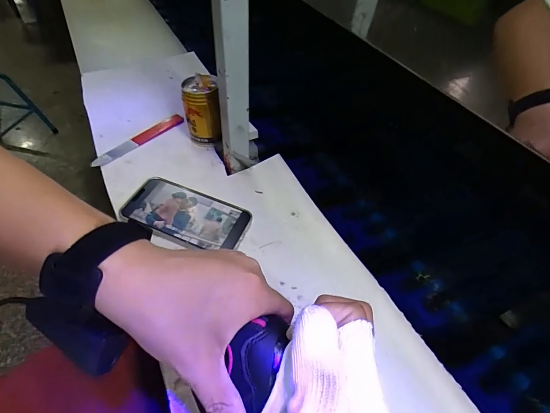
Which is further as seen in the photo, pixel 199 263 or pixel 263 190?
pixel 263 190

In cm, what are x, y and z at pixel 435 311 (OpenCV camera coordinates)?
(22.3, 14.5, 44.4)

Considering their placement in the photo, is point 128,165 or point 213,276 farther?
point 128,165

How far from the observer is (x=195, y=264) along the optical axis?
216 millimetres

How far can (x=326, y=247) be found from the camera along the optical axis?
0.419 metres

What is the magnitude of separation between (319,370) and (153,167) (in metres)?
0.427

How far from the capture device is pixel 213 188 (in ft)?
1.550

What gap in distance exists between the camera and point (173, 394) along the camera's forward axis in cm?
30.5

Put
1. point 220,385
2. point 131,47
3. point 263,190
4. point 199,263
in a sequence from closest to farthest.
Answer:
point 220,385 → point 199,263 → point 263,190 → point 131,47

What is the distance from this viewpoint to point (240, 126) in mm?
428

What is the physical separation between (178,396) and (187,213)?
0.692ft

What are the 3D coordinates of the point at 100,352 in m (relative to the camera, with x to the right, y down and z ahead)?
(-0.119, 0.099, 0.218)

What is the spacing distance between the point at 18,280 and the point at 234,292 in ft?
4.103

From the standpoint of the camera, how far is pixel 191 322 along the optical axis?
199 mm

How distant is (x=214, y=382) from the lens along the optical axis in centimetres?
19.5

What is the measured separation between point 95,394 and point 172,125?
16.37 inches

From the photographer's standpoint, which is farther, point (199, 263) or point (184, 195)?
point (184, 195)

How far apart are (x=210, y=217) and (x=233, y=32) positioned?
21.9 cm

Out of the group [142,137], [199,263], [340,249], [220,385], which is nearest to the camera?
[220,385]

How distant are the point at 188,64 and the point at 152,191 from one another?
358 millimetres

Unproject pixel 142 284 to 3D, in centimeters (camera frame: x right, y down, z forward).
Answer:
(-8.2, 4.8, 19.9)

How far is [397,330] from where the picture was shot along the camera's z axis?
345 mm

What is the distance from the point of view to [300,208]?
0.453 metres
